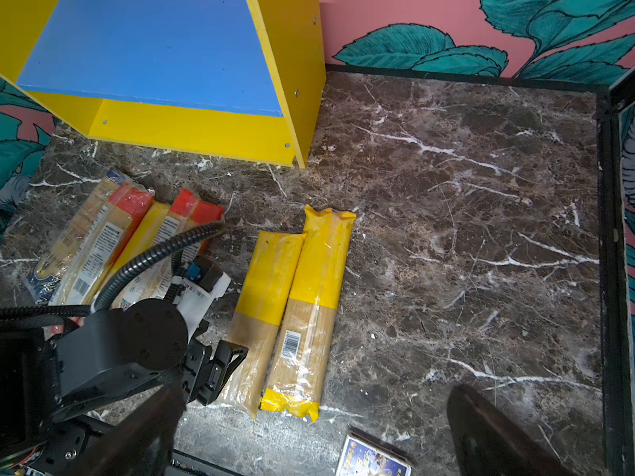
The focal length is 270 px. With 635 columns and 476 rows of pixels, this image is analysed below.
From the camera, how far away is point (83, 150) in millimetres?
592

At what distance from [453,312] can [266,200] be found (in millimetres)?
370

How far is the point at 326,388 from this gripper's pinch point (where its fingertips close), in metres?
0.360

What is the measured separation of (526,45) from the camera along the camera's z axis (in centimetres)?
49.5

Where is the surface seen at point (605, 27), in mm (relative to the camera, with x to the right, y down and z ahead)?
(463, -317, 446)

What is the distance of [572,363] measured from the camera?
0.389m

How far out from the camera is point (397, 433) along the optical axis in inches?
15.23

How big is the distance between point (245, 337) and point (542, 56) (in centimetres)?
70.4

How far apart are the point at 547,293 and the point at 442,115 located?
1.105 feet

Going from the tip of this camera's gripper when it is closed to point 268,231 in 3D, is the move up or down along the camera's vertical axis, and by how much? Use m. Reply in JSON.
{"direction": "up", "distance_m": 0.064}

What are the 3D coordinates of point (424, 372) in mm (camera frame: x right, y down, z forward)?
(162, 192, 405)

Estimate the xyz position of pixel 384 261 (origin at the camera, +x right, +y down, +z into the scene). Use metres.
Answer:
(0.114, 0.038, 0.457)

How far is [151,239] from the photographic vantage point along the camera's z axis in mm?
475

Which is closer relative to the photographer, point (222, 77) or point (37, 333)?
point (37, 333)

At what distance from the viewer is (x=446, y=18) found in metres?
0.482

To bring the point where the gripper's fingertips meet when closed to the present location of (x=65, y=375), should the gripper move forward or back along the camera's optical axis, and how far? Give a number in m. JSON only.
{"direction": "forward", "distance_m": 0.097}

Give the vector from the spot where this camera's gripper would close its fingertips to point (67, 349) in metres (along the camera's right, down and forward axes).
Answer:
(-0.186, 0.025, 0.101)

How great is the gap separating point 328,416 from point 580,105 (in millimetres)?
667

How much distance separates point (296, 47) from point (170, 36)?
0.241 metres

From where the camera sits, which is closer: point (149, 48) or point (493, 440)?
point (493, 440)

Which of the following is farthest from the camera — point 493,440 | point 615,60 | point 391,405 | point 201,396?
point 615,60

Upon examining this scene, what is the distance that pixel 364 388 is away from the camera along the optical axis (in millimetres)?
407

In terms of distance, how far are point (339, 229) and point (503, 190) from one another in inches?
11.52

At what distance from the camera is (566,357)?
0.392 m

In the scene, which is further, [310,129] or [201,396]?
[310,129]

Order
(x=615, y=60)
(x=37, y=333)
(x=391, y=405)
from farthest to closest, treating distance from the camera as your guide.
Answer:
(x=615, y=60) > (x=391, y=405) > (x=37, y=333)

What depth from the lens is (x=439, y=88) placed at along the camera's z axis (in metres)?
0.536
